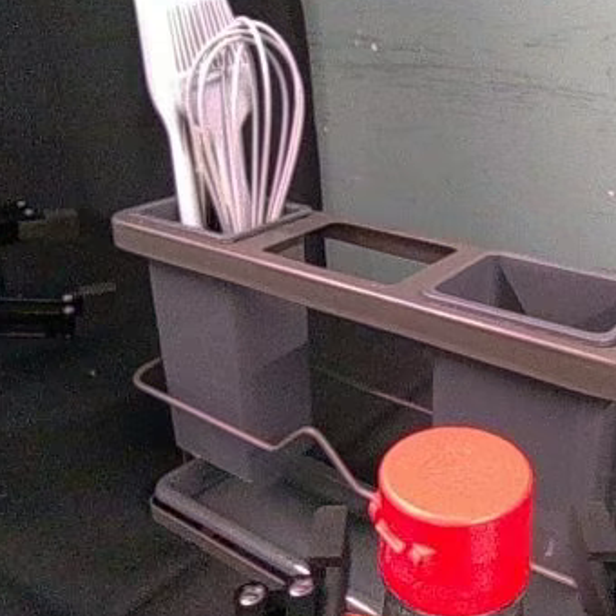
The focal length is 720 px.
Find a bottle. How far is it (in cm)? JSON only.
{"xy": [452, 506], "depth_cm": 12.4}
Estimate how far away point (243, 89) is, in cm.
30.0
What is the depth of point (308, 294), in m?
0.248
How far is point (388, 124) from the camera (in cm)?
92.3
